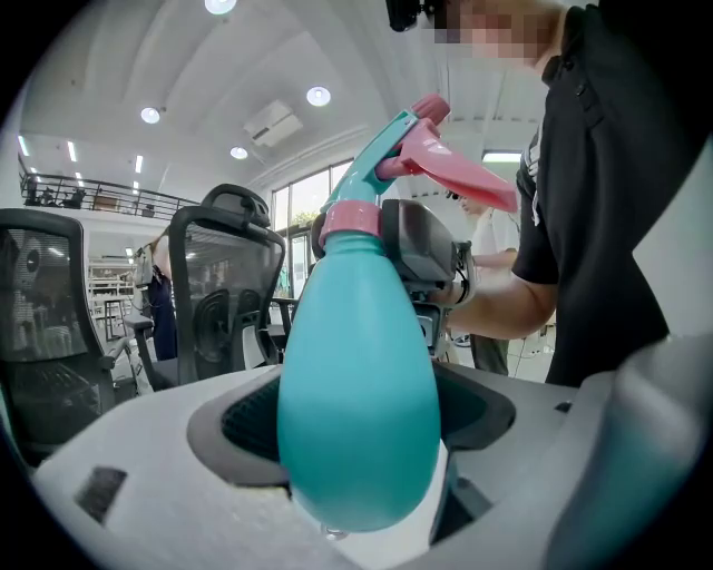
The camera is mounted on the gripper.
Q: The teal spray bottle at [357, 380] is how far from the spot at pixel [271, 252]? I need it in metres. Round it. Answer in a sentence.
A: Measured point to point, the spot at pixel [271, 252] and the teal spray bottle at [357, 380] are 0.74 m apart.
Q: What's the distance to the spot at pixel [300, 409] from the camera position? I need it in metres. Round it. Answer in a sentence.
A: Looking through the camera, the spot at pixel [300, 409] is about 0.06 m away.
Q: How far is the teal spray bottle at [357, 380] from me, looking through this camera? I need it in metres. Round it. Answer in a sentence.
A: The distance from the camera to the teal spray bottle at [357, 380] is 0.06 m.
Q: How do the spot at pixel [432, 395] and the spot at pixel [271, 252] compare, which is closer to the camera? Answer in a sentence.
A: Of the spot at pixel [432, 395] and the spot at pixel [271, 252], the one in front from the camera's view is the spot at pixel [432, 395].
